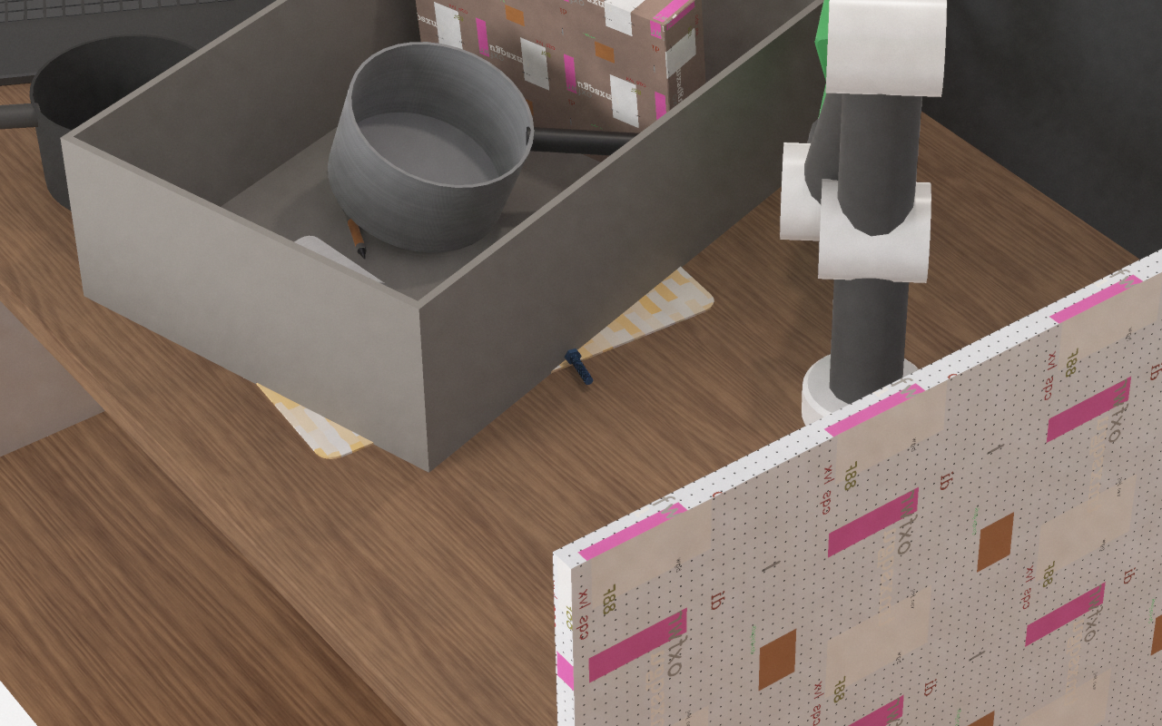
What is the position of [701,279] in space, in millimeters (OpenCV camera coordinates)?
(107, -75, 2701)

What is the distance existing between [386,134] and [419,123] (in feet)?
0.123

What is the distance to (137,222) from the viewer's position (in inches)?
101.66

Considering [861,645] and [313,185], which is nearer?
[861,645]

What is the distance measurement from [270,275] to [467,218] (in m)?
0.255

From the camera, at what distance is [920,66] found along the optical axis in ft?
7.355

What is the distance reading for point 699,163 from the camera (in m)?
2.669

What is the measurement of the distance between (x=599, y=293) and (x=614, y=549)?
68.1 centimetres

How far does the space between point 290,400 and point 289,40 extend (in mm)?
388

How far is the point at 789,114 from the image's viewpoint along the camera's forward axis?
2.769m

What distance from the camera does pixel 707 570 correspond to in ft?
6.663

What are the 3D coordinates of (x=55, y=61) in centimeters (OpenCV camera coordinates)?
(-48.8, -28.0, 282.2)

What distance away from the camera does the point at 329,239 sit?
9.027 ft

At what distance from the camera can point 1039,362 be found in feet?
7.027

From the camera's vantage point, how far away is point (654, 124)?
8.500 ft

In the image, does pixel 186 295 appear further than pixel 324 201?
No

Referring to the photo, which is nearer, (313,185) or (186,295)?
(186,295)
